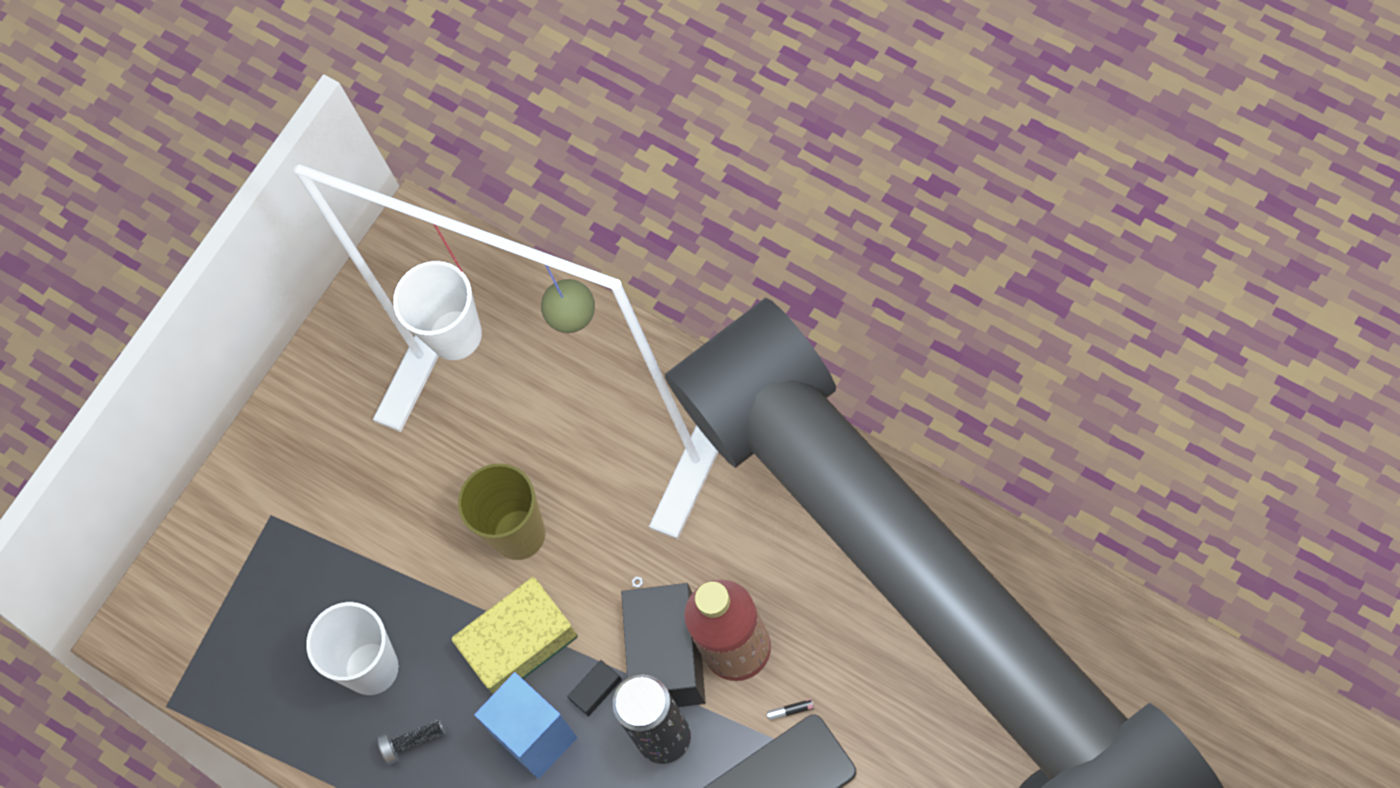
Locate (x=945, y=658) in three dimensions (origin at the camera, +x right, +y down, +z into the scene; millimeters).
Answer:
(195, 210, 2331)

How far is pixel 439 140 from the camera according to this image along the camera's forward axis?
161.41 inches

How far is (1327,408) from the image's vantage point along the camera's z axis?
3.760m

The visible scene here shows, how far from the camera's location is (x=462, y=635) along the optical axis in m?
2.841

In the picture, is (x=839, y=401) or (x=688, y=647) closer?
(x=688, y=647)

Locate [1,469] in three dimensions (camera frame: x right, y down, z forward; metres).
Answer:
(-0.956, 0.103, 4.021)

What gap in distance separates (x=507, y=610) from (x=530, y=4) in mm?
1518

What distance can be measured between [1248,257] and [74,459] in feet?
5.502

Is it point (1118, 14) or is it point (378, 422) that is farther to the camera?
point (1118, 14)

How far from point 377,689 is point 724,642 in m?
0.371

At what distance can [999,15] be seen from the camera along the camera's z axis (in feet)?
13.239

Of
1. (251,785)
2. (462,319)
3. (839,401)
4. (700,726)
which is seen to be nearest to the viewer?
(462,319)

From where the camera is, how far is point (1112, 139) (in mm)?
3942

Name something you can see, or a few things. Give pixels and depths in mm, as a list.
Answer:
- cup (353, 648): 2886 mm
- ball (568, 306): 2593 mm

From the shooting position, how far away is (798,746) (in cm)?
278.3

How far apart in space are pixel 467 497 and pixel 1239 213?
143.8cm

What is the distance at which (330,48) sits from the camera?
4.181 meters

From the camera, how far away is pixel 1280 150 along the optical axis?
12.791ft
